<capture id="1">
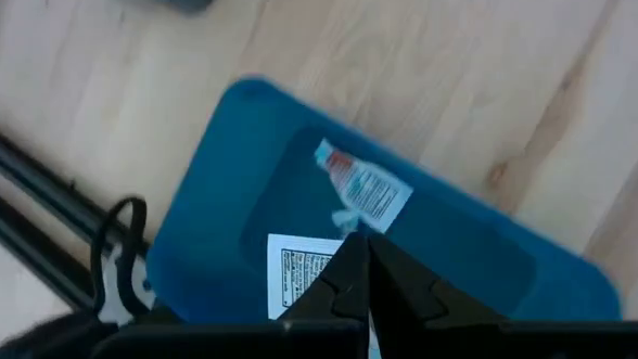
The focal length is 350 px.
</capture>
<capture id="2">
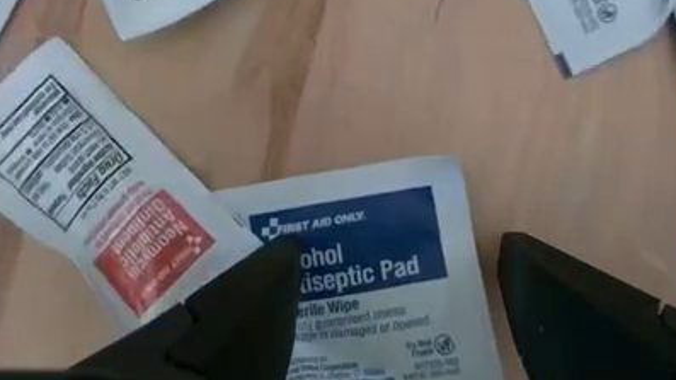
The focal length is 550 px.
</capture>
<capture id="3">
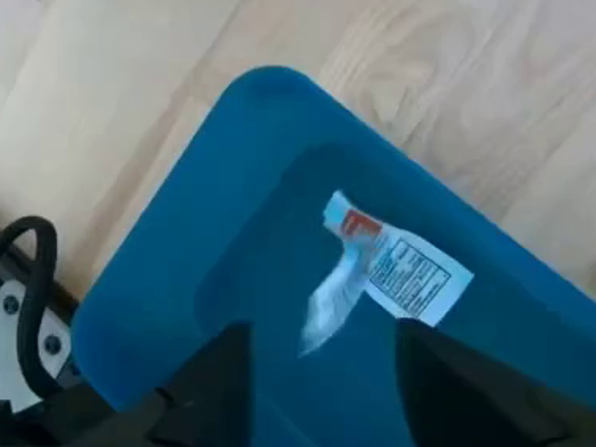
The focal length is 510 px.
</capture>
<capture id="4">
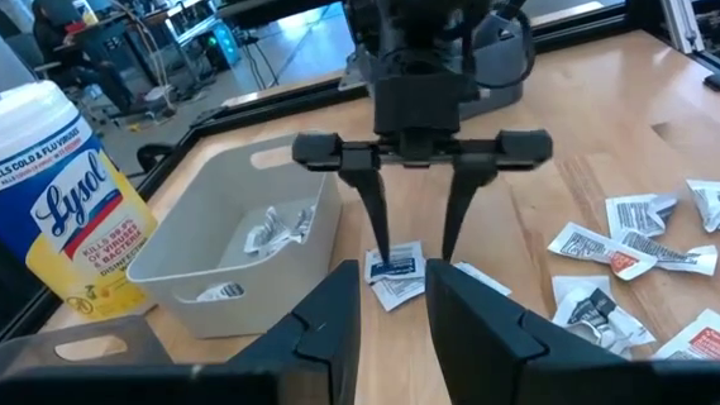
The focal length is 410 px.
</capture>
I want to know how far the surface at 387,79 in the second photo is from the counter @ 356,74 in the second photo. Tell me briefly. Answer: approx 0.6 cm
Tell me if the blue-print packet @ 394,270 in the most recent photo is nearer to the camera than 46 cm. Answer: yes
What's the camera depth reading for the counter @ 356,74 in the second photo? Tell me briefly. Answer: About 9.9 cm from the camera.
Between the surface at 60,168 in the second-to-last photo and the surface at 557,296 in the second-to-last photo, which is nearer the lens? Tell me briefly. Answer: The surface at 557,296 in the second-to-last photo.
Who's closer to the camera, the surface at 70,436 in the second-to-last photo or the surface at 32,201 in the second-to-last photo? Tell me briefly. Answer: The surface at 70,436 in the second-to-last photo is in front.
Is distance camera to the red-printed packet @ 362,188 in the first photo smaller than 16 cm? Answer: no
